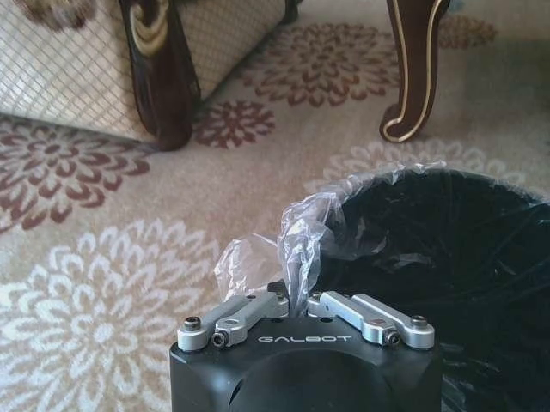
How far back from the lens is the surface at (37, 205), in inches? 26.7
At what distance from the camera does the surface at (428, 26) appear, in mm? 552
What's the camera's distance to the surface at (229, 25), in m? 0.848
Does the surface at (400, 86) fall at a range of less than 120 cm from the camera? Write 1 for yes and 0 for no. 1
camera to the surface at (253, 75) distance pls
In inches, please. 38.6
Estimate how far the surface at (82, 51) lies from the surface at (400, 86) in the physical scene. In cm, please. 59.4
